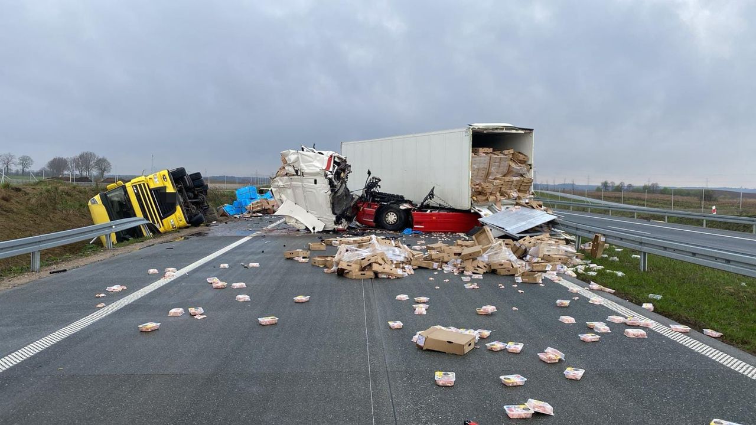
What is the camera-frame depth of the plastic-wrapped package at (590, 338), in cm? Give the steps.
Edge pixels: (579, 338), (600, 336)
Physical span parallel to the image plane ≈ 23.8 cm
Apparent span = √((600 − 579)² + (338 − 336)²) = 21 px
Focal length ≈ 460 px
Depth = focal length × physical span / apparent span = 460 × 23.8 / 21 = 521.3 cm
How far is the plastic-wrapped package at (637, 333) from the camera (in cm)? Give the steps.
Edge pixels: (623, 333), (646, 333)
Physical span parallel to the image plane ≈ 26.8 cm
Apparent span = 646 − 623 = 23 px
Depth = focal length × physical span / apparent span = 460 × 26.8 / 23 = 536.0 cm
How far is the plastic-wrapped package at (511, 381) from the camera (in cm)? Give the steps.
Edge pixels: (500, 381), (527, 379)
Physical span parallel to the image plane ≈ 23.0 cm
Apparent span = √((527 − 500)² + (381 − 379)²) = 27 px
Depth = focal length × physical span / apparent span = 460 × 23.0 / 27 = 391.9 cm
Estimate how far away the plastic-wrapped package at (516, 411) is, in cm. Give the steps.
Edge pixels: (505, 411), (533, 412)
Physical span parallel to the image plane ≈ 21.5 cm
Apparent span = √((533 − 505)² + (412 − 411)²) = 28 px
Depth = focal length × physical span / apparent span = 460 × 21.5 / 28 = 353.2 cm
